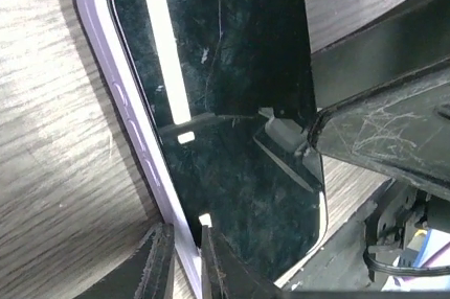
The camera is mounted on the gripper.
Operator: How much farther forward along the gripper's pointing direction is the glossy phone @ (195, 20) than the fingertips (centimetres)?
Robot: 3.0 centimetres.
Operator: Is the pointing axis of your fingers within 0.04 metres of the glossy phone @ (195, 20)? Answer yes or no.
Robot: No.
